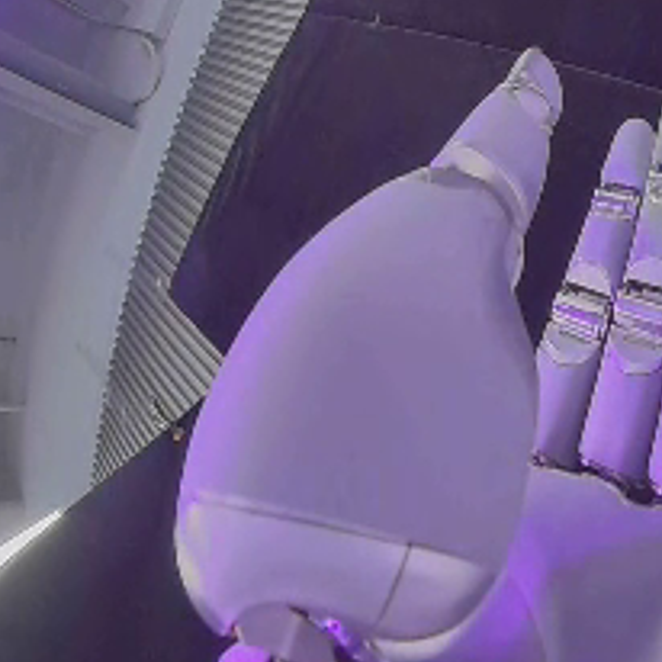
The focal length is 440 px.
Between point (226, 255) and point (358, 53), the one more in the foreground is point (358, 53).
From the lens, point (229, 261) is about 121 centimetres away.
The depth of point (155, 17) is 179 centimetres.
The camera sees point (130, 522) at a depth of 91 centimetres.
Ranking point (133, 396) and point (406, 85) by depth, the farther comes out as point (133, 396).
